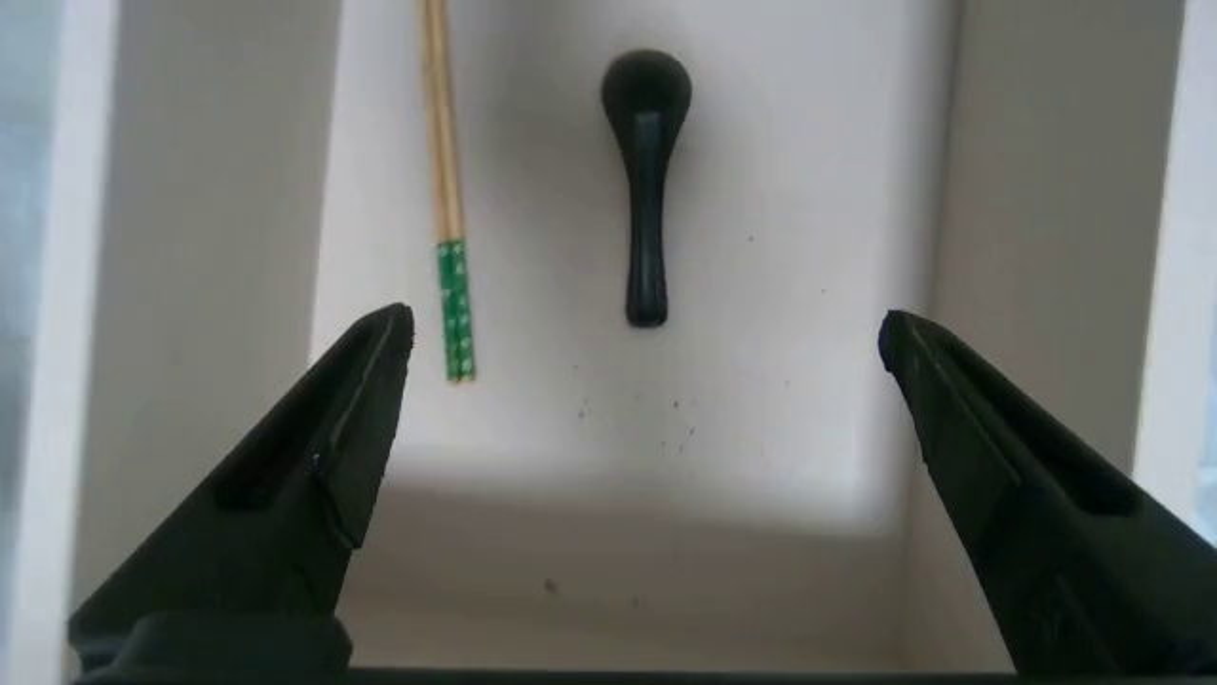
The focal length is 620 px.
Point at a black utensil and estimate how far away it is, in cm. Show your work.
Pixel: (649, 86)
Edges: (646, 50), (646, 326)
Apparent size = 326 - 50 = 276 px
Physical size ~ 14.3 cm
Distance from the camera = focal length * physical size / apparent size = 620 * 14.3 / 276 = 32.1 cm
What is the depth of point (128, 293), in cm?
21.4
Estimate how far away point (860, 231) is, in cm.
32.4
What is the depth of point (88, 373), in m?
0.202
